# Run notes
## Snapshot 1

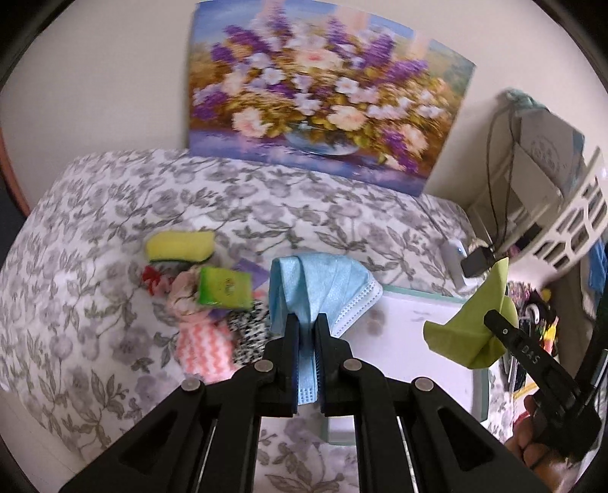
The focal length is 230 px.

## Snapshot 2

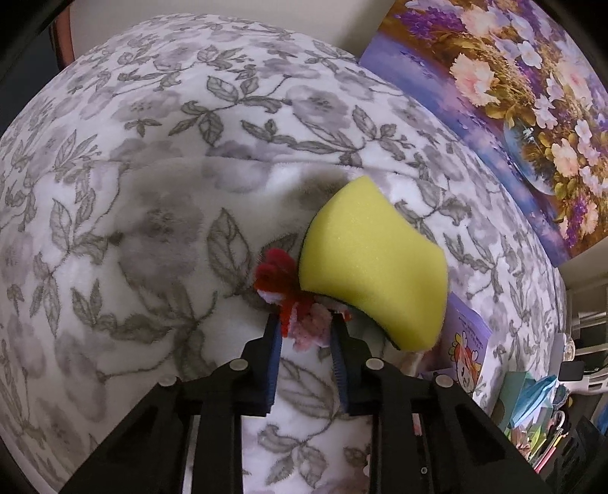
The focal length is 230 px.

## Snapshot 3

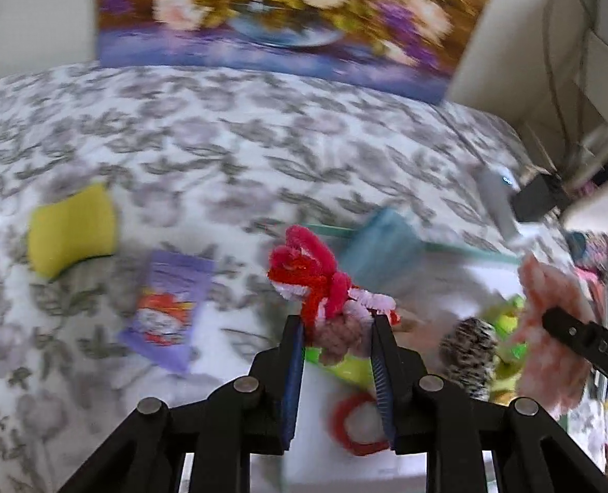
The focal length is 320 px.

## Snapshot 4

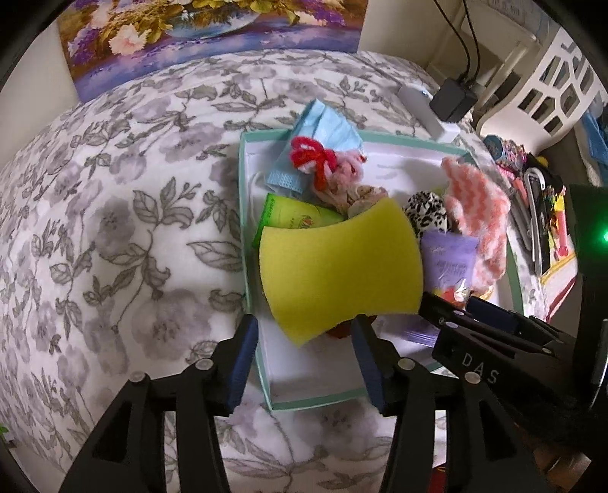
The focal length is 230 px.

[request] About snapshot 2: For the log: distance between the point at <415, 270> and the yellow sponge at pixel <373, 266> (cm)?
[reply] 3.3
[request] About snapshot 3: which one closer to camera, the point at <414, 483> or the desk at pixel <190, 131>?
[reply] point at <414, 483>
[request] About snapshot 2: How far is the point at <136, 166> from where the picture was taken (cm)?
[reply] 12.2
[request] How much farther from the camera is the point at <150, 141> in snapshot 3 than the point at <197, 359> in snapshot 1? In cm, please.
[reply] 7.7
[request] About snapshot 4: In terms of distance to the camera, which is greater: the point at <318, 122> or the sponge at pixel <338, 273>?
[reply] point at <318, 122>
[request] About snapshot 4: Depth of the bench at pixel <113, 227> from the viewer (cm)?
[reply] 17.7
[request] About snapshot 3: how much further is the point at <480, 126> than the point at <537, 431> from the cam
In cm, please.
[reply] 41.8
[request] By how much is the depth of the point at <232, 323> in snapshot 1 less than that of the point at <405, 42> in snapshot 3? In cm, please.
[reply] 12.2
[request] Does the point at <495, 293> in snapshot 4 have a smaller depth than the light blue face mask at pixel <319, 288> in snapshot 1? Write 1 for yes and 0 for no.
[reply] 0
